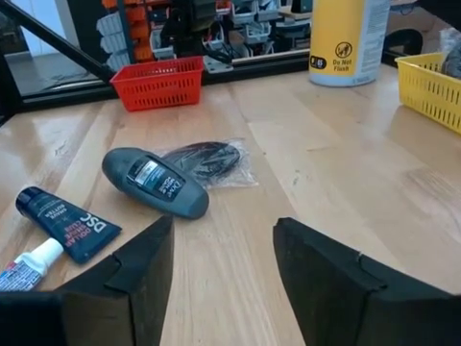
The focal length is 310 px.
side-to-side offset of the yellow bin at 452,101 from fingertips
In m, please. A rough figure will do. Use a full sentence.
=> The off-center distance of the yellow bin at 452,101 from the gripper centerline is 0.26m right.
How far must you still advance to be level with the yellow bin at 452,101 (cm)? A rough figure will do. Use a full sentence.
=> Projected onto the approach axis, the distance from the fingertips to the yellow bin at 452,101 comes to 24cm.
